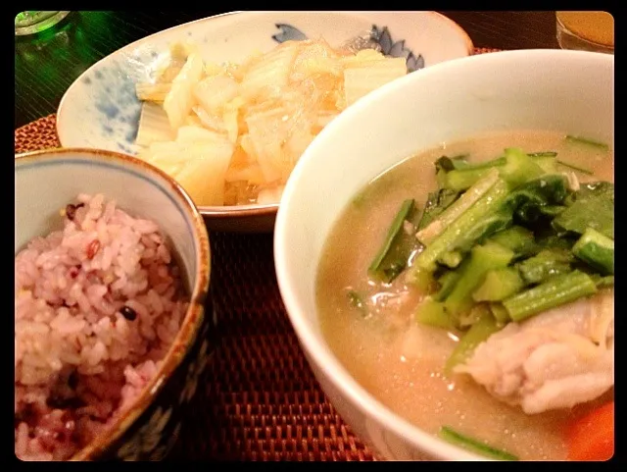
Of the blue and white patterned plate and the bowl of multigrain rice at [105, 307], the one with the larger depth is the blue and white patterned plate.
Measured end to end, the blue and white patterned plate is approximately 199mm.
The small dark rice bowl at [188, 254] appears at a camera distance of 302mm.
